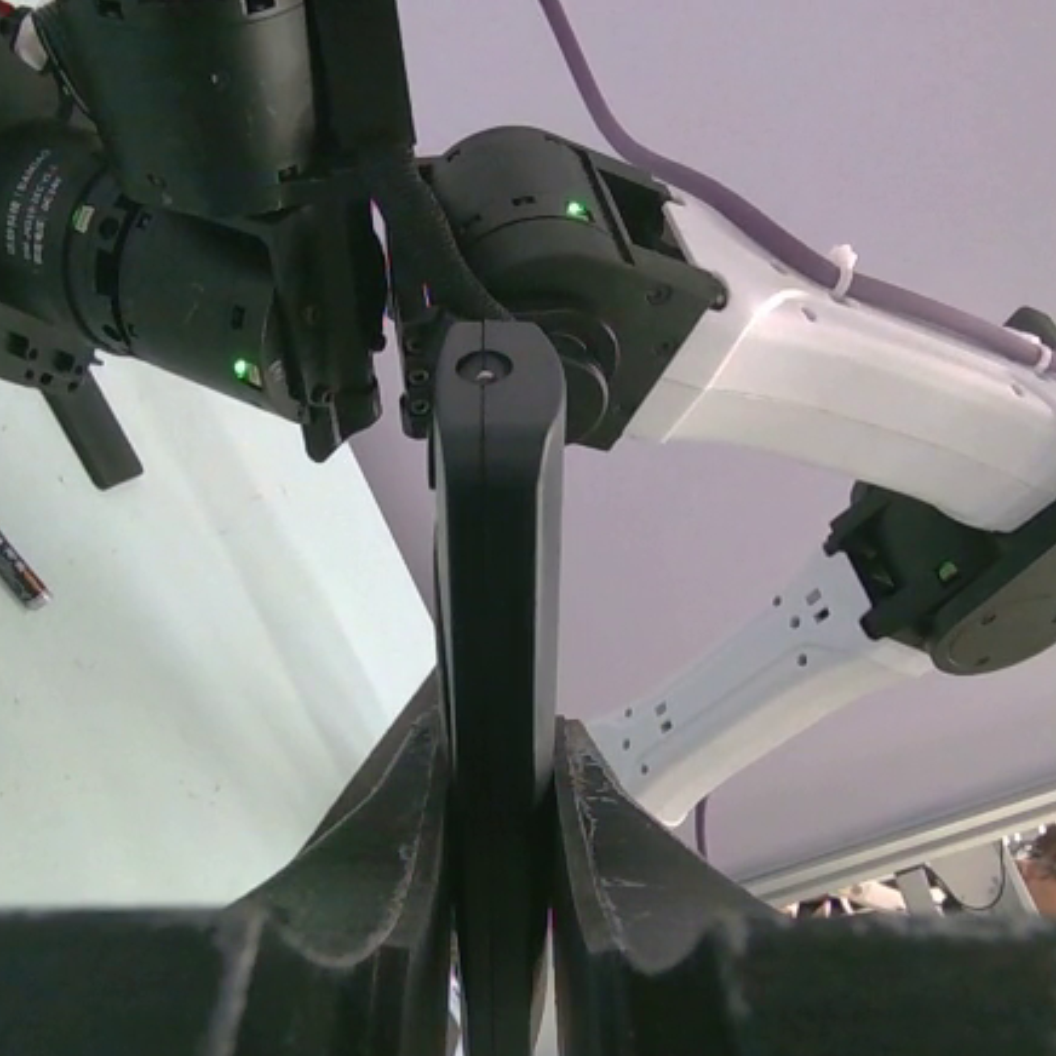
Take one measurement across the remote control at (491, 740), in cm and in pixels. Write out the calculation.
Physical span ≈ 1.2 cm
Endpoints: (447, 739), (553, 742)
Apparent span = √((553 - 447)² + (742 - 739)²) = 106 px
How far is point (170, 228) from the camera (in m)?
0.233
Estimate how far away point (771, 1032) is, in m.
0.033
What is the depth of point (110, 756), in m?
0.377
